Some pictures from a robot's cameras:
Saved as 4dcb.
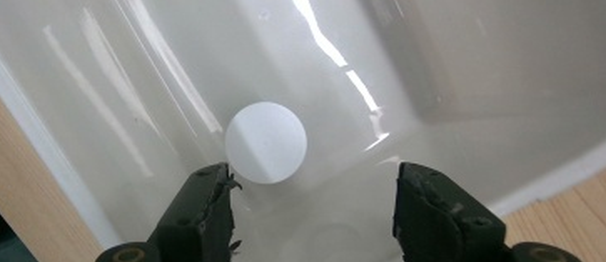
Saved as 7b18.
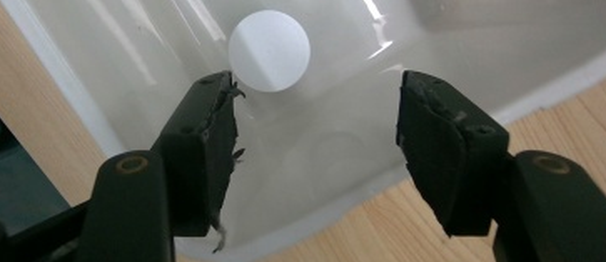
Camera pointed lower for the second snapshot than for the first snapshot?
yes
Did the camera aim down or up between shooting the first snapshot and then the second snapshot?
down
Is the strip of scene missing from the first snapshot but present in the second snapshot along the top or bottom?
bottom
